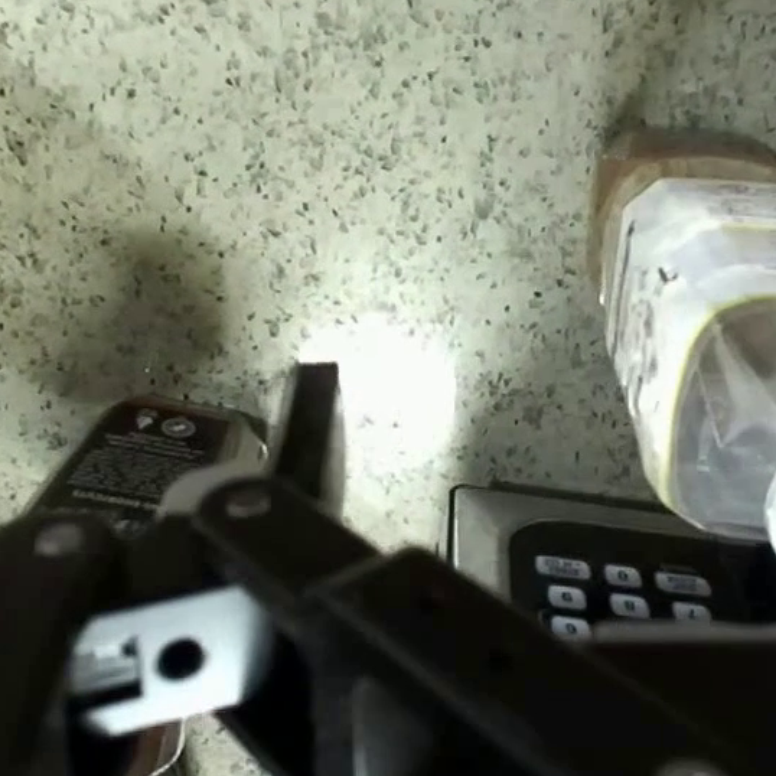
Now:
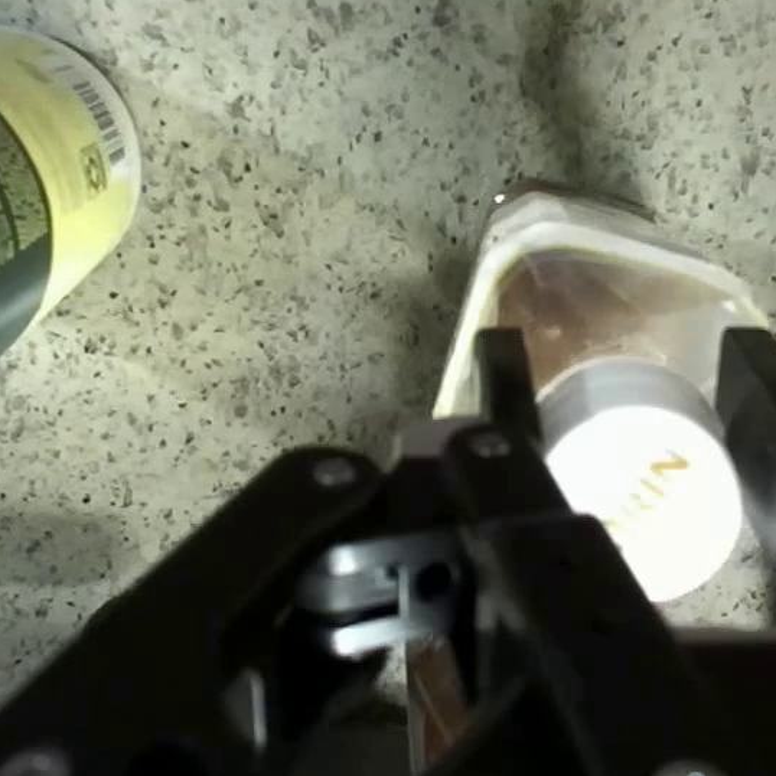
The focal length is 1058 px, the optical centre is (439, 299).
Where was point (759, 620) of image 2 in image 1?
hidden
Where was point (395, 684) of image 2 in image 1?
hidden
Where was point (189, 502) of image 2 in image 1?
out of view
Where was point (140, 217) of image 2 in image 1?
out of view
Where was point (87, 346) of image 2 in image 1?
out of view
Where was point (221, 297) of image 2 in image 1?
out of view
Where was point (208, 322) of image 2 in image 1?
out of view
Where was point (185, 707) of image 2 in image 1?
on the gripper
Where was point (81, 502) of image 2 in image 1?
out of view
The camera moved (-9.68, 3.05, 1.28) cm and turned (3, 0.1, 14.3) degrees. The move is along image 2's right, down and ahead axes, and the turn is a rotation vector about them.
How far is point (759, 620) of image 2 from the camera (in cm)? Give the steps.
In image 1: hidden, so can't triangulate
Depth ~ 41.0 cm
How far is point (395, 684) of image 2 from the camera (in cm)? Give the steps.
In image 1: hidden, so can't triangulate
Depth ~ 40.9 cm
